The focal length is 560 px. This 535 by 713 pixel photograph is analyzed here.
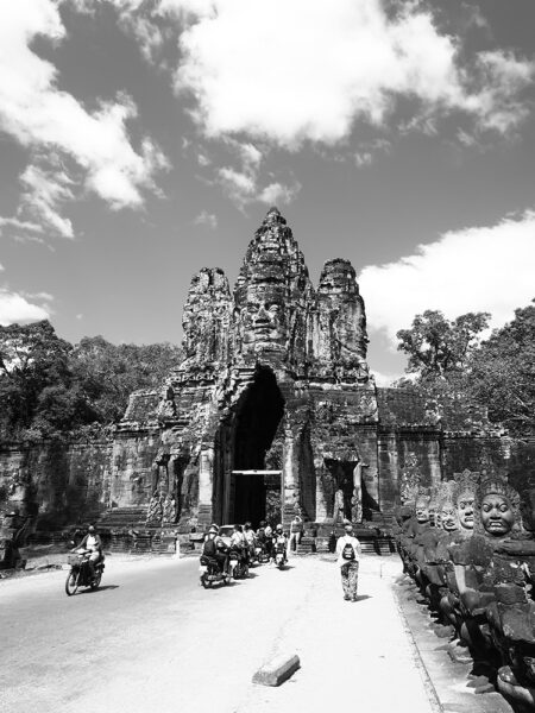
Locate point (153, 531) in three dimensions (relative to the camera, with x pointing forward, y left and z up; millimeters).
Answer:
(19688, 4007, -6189)

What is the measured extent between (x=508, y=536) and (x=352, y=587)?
511 cm

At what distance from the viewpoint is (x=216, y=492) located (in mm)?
20328

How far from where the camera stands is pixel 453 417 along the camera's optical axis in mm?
23297

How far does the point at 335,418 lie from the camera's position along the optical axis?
22.1 m

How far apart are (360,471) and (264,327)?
7918mm

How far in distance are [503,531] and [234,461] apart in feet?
61.9

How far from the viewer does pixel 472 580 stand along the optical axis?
458cm

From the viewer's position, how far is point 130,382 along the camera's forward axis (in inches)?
1694

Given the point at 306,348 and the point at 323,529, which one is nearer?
the point at 323,529

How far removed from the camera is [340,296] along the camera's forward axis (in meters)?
27.2

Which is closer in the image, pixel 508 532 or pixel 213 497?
pixel 508 532

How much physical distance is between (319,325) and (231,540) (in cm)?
1510

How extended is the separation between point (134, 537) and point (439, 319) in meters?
32.4

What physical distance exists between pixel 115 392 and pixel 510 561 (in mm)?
39183

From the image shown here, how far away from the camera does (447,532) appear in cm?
711

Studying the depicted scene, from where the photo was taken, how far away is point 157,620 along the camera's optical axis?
7750 mm

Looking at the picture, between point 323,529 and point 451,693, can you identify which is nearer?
point 451,693

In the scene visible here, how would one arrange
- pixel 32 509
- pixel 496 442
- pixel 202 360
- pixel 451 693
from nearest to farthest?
pixel 451 693 < pixel 32 509 < pixel 496 442 < pixel 202 360

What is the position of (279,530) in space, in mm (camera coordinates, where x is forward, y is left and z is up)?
(17359, -388, -5420)

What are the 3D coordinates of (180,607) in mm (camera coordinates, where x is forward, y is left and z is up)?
(8938, 1400, -4029)

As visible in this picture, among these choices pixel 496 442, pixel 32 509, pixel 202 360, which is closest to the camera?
pixel 32 509

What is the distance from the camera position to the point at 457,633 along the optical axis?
5.97m
